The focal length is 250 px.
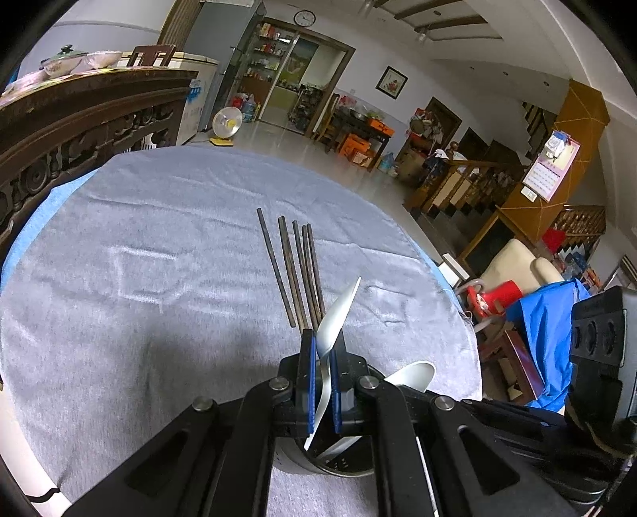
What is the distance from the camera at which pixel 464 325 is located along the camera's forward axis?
0.46 m

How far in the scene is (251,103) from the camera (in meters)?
3.31

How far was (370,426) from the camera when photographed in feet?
0.22

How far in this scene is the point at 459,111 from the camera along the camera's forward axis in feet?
12.24

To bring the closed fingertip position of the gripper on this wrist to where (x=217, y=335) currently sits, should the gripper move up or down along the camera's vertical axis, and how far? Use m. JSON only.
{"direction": "down", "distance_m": 0.031}

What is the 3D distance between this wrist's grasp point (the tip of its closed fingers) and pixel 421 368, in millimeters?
74

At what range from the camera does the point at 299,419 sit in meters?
0.07

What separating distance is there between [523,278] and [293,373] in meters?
1.80

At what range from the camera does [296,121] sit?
4.33 m

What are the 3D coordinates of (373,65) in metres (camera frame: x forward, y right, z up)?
(3.232, 1.048, 3.841)

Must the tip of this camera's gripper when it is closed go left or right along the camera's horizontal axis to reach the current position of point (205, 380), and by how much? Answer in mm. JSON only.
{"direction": "left", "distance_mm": 104}

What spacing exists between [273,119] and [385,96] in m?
2.29

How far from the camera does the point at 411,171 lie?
434.7 centimetres

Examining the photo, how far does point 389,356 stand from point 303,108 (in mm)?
5198

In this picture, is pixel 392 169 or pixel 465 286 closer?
pixel 465 286

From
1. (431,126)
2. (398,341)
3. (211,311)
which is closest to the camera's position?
(211,311)

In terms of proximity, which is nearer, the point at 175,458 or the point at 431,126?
the point at 175,458

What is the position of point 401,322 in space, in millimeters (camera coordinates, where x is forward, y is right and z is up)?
(380, 139, -83)

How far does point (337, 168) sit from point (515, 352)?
3.21 m

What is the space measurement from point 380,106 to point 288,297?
16.145ft

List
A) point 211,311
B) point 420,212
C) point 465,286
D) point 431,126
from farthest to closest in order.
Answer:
point 431,126 → point 420,212 → point 465,286 → point 211,311

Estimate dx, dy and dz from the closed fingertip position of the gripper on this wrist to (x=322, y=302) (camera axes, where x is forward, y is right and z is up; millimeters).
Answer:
(203, 8, -6)

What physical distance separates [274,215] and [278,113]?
16.541 ft

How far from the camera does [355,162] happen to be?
407.1 cm

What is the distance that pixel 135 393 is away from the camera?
151mm

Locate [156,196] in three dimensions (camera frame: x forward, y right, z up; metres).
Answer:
(0.338, -0.275, 0.131)

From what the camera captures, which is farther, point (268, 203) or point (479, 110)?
point (479, 110)
